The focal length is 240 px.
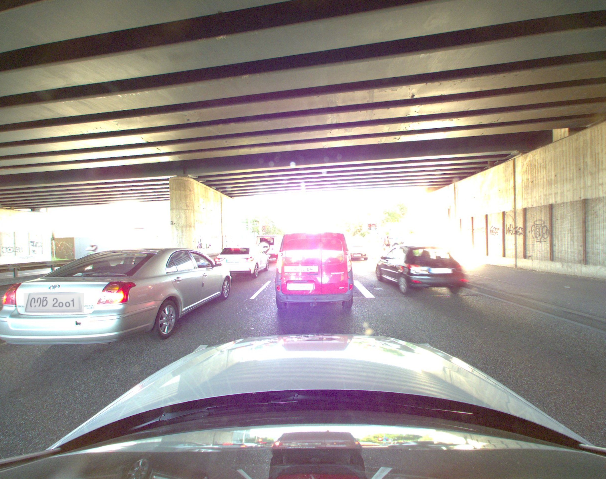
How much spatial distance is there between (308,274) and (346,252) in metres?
0.95

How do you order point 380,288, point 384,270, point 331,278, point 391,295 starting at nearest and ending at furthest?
1. point 331,278
2. point 391,295
3. point 380,288
4. point 384,270

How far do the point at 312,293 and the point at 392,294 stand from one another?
2.85 metres

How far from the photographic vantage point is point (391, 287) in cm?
785

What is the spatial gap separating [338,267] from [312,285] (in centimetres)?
68

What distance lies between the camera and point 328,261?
17.1 feet

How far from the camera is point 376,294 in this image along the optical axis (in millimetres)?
6874

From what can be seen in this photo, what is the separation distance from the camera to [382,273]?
8.90m

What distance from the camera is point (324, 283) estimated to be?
17.0 feet

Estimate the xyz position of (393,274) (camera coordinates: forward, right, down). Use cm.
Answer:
(765, 287, 112)

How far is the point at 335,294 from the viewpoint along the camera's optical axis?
16.8ft

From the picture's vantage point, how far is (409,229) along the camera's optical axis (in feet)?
217

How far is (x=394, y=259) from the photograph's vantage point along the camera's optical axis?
25.5ft

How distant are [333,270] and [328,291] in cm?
44

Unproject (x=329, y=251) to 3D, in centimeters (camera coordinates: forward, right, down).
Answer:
(519, 57, 25)

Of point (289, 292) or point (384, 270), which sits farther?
point (384, 270)

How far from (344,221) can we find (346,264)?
6564 centimetres

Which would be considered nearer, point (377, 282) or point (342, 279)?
point (342, 279)

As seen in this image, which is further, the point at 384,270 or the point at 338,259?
the point at 384,270

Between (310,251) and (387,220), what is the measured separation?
66.6m

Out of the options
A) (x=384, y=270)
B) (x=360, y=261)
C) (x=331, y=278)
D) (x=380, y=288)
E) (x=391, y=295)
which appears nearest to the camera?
(x=331, y=278)

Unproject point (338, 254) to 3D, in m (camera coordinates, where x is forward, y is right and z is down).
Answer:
(5.20, 0.77, 0.33)

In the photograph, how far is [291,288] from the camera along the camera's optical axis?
17.1 feet
